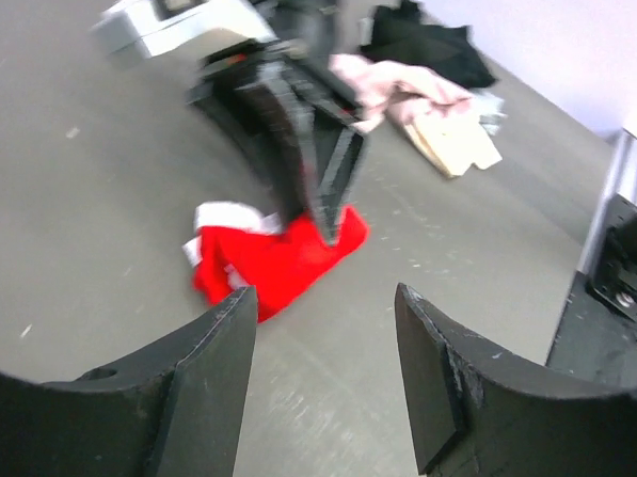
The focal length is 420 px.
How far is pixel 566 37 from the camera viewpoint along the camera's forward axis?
2.115 feet

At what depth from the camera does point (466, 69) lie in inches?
21.04

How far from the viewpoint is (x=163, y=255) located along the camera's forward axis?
28.8 cm

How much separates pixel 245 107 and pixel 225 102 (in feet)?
0.042

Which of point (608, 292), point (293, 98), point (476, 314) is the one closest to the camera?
point (293, 98)

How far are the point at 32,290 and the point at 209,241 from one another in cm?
10.7

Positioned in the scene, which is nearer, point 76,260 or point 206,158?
point 76,260

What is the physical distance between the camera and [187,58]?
415mm

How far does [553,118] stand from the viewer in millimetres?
610

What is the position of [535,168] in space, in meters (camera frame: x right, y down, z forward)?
(0.270, -0.088, 0.515)

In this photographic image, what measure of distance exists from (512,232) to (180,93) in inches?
13.95

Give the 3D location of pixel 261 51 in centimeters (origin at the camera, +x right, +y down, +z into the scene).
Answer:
(-3.0, -9.9, 22.1)

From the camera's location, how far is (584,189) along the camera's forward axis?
526mm

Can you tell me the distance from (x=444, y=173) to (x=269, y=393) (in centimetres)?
30.0

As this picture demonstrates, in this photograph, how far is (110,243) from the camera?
0.280 meters

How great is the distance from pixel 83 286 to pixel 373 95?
32.8 centimetres

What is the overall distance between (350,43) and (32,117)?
1.247 feet

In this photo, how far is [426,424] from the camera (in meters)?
0.100

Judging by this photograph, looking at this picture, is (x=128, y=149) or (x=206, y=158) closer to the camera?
(x=128, y=149)

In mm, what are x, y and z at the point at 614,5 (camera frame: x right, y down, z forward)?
(425, -334, 594)

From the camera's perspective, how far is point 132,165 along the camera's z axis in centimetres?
32.1

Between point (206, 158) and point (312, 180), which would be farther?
point (206, 158)

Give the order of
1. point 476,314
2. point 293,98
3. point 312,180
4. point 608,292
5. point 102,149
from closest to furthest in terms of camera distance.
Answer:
1. point 293,98
2. point 312,180
3. point 102,149
4. point 476,314
5. point 608,292
